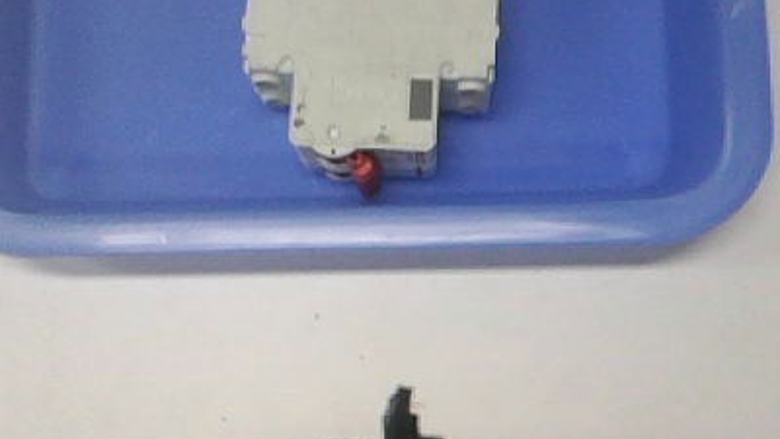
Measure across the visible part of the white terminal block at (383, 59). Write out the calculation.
Actual size ≈ 7.5 cm
Edges: (243, 56), (493, 62)
Size in the image = √((493 - 243)² + (62 - 56)²) = 250 px
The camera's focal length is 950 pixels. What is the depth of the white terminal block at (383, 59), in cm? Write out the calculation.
Distance = focal length · actual size / size in the image = 950 · 7.5 / 250 = 28.5 cm
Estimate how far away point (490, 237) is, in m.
0.286
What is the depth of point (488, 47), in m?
0.286
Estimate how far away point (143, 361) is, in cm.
32.0
